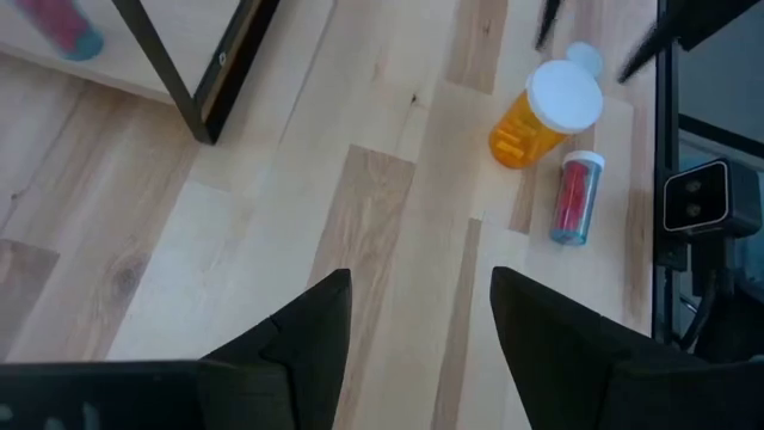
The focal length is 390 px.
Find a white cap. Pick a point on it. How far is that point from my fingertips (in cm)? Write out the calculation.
Where the fingertips would meet: at (421, 286), depth ≈ 11.0 cm
White cap: at (561, 85), depth ≈ 22.3 cm
Forward = object depth - fingertip depth = 22.3 - 11.0 = 11.3 cm
Right of the fingertips ≈ 9.2 cm
Down from the fingertips ≈ -9.7 cm
Total distance = sqrt(forward^2 + right^2 + down^2) = sqrt(11.3^2 + 9.2^2 + (-9.7)^2) = 17.5 cm
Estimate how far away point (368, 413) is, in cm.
21.6
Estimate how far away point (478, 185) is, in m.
0.270
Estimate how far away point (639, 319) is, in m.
0.265
